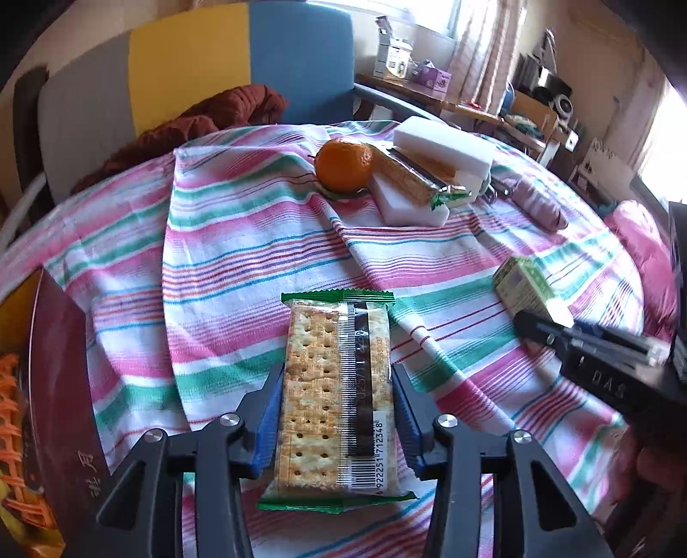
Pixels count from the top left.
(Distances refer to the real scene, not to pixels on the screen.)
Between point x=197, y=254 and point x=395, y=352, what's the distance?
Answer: 141 mm.
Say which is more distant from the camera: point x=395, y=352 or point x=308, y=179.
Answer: Point x=308, y=179.
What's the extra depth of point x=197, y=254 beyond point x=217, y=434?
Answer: 93 mm.
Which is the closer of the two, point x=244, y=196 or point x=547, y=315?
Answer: Point x=547, y=315.
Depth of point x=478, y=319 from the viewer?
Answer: 159 mm.
